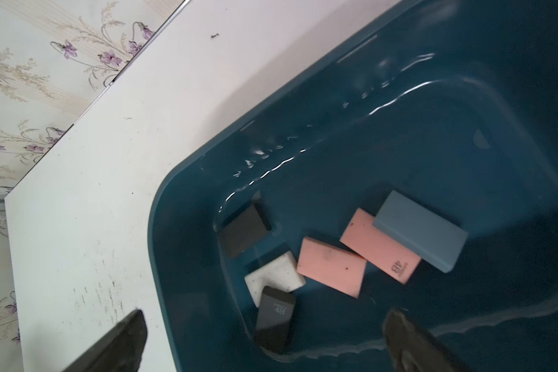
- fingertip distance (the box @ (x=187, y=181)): 4.3 in
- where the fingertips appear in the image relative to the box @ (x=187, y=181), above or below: below
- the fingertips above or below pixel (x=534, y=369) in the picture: above
